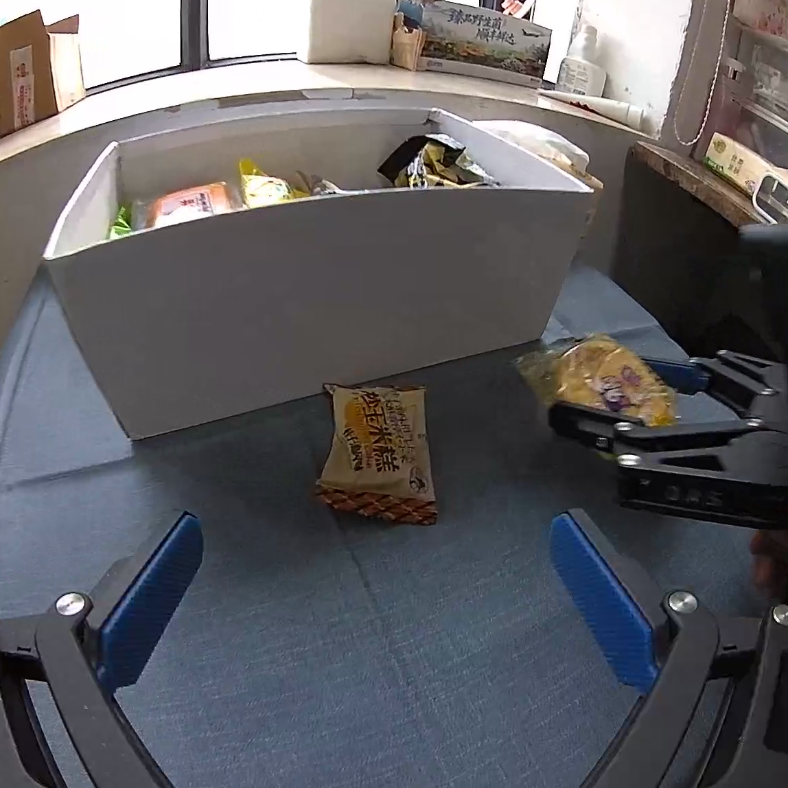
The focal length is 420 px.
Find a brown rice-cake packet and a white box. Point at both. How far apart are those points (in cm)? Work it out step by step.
Brown rice-cake packet: at (377, 454), depth ~ 20.0 cm
White box: at (312, 300), depth ~ 19.2 cm
Gap in the image plane ~ 7.8 cm
Depth gap = 20.0 - 19.2 = 0.8 cm
Distance = sqrt(gap in the image plane**2 + depth gap**2) = sqrt(7.8**2 + 0.8**2) = 7.8 cm
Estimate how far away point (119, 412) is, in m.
0.19
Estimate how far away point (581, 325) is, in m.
0.31
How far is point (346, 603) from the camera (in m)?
0.17
